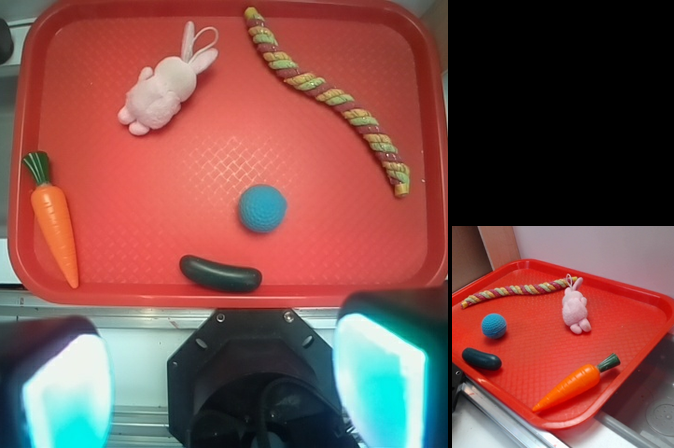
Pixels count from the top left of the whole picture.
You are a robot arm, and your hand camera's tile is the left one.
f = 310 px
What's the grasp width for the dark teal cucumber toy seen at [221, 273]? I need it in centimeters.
Roughly 2 cm.

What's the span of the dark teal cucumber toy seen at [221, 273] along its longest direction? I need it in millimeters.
Roughly 69 mm.

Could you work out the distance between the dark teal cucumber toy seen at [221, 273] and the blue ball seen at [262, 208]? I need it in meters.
Roughly 0.07 m.

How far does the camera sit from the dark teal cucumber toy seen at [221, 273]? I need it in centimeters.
Roughly 26 cm.

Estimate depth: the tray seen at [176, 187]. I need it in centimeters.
Roughly 28 cm.

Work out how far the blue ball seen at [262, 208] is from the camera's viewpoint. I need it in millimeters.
Roughly 246 mm.

